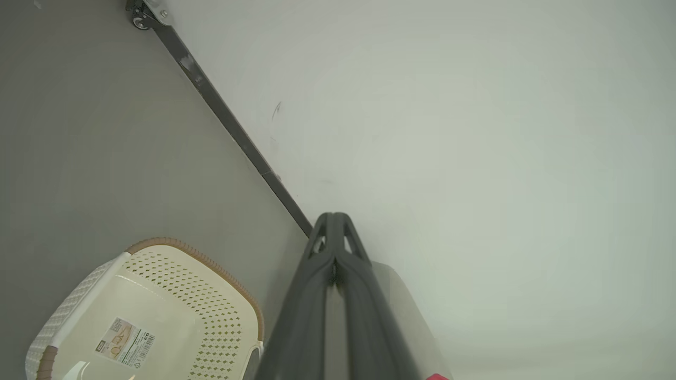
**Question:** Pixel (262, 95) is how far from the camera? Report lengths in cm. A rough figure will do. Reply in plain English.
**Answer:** The z-distance from the camera to pixel (262, 95) is 73 centimeters.

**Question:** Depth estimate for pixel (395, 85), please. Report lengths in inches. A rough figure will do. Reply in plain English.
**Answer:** Along the camera's viewing axis, pixel (395, 85) is 26 inches out.

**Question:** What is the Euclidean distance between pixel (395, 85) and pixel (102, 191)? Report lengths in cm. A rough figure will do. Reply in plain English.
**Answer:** From pixel (395, 85) to pixel (102, 191) it is 68 centimeters.

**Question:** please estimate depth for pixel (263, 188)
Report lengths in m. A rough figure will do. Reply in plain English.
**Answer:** Pixel (263, 188) sits 0.90 meters from the camera.

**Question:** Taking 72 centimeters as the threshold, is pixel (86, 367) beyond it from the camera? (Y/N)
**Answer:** N

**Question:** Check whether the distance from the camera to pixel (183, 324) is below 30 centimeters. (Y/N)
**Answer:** N

